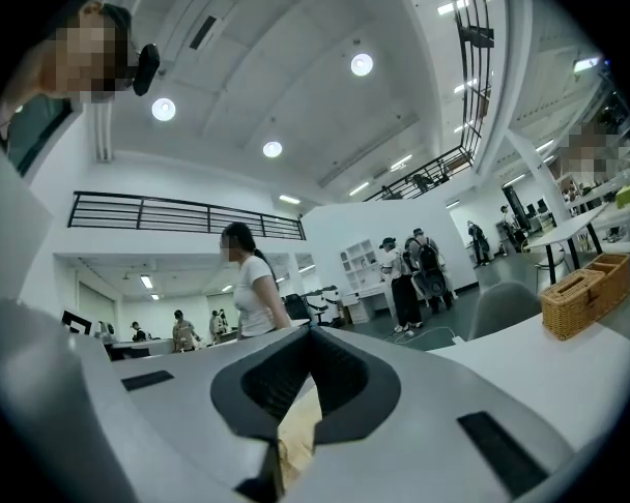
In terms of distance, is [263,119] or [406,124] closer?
[263,119]

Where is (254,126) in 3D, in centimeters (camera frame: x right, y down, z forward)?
(-185.3, -384.2, 386.8)

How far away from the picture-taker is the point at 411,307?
7.131ft

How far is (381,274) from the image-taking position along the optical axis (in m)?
3.563

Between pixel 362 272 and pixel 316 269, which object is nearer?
pixel 362 272

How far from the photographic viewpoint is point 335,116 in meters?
4.255

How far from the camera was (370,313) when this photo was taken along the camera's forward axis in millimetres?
3511

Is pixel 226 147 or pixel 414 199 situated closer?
pixel 414 199

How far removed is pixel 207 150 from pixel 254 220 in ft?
8.637

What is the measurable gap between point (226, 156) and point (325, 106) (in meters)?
3.496

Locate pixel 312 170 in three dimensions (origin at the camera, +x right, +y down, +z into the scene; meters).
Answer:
(-0.111, -3.642, 6.534)

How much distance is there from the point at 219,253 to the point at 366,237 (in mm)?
3502

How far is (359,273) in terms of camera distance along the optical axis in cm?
392.8

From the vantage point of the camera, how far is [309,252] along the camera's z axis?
5.142m

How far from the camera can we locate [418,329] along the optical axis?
6.514 ft

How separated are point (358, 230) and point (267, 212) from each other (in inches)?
113.47

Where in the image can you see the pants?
(297, 424)

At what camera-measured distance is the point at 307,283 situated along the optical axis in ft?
24.051
